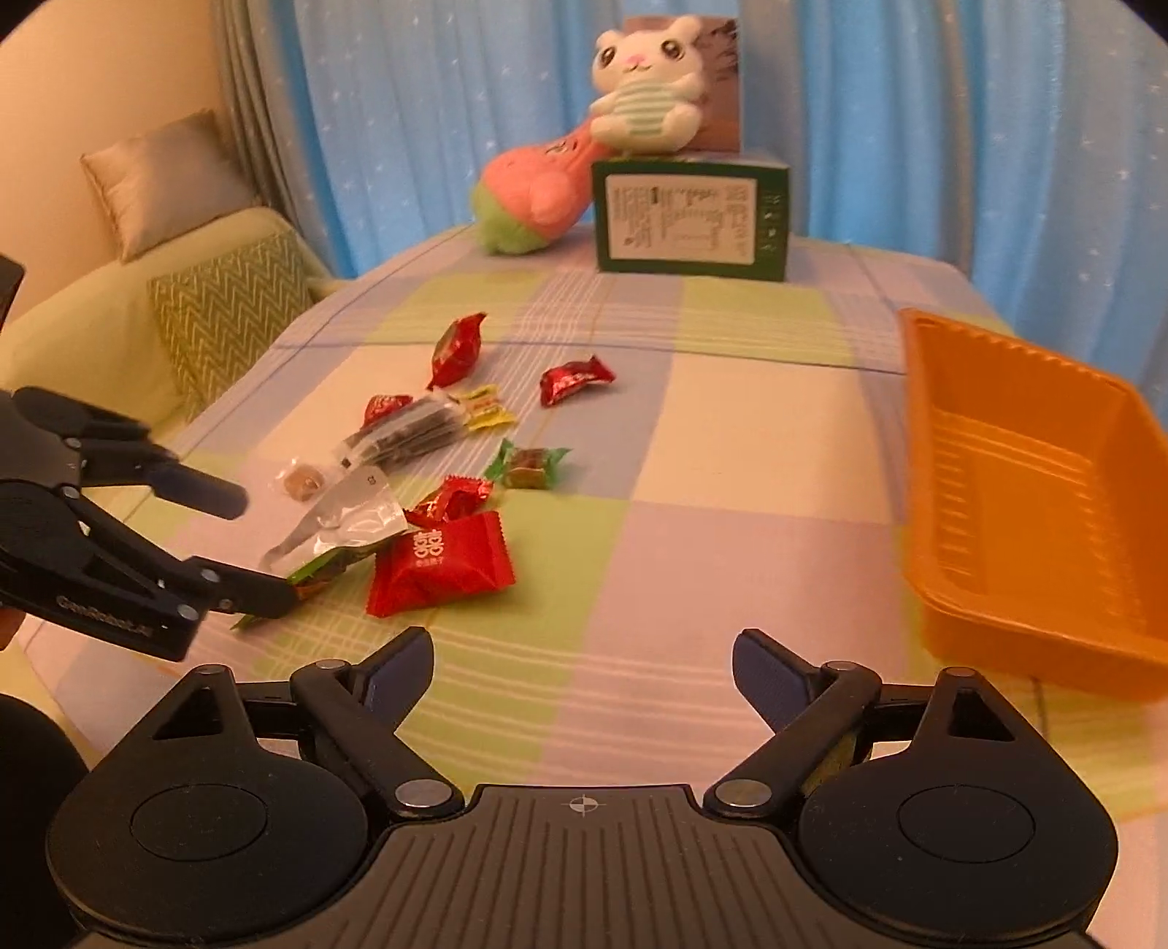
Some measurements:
1. In a coordinate system for this image where y increases upward, would the red sweet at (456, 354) get a higher y value than the red candy at (460, 558)?
yes
2. With two side-by-side cameras at this spot, which would have the smaller pixel offset between views: the red candy at (460, 558) or the red sweet?
the red sweet
